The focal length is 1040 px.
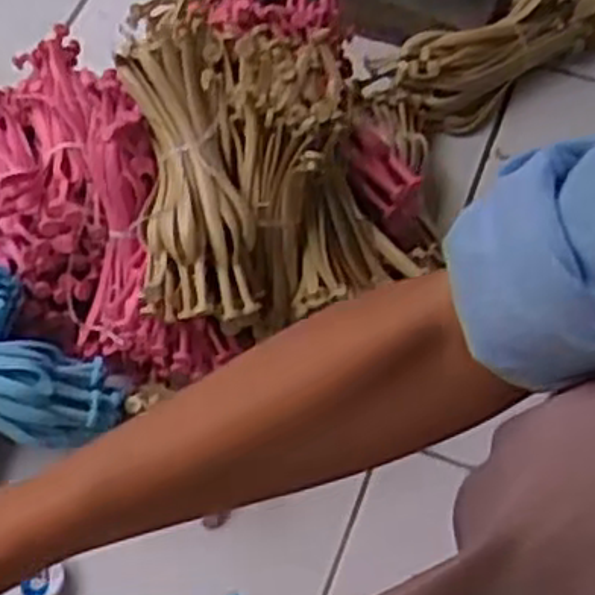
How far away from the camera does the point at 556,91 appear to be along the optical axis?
0.886 meters

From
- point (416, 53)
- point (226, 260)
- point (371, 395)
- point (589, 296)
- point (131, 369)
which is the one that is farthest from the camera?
point (416, 53)

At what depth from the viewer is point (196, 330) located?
691 millimetres

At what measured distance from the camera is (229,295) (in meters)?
0.659

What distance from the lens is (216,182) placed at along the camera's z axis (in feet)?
2.149

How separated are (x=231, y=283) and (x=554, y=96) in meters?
0.379

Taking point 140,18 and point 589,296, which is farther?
point 140,18

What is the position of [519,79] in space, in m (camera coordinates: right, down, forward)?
(0.186, -0.182, 0.878)

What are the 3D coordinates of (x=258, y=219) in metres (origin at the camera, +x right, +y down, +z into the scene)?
(-0.025, -0.051, 0.677)

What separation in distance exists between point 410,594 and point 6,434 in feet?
1.292

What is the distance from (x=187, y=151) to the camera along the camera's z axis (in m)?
0.669

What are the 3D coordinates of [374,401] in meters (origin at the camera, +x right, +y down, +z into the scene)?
(0.029, 0.040, 0.402)

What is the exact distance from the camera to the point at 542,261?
0.338 meters

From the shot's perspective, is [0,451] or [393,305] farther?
[0,451]

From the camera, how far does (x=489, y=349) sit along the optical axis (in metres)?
0.363

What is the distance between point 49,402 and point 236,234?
16.3 cm

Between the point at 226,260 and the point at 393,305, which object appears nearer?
the point at 393,305

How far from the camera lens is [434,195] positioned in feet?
2.794

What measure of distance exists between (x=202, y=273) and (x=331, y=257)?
3.88 inches

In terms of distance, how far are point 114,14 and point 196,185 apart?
1.447 feet

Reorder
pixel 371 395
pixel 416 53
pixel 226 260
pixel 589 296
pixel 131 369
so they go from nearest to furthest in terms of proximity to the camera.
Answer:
pixel 589 296 → pixel 371 395 → pixel 226 260 → pixel 131 369 → pixel 416 53

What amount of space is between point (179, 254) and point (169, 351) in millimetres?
68

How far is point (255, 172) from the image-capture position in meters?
0.675
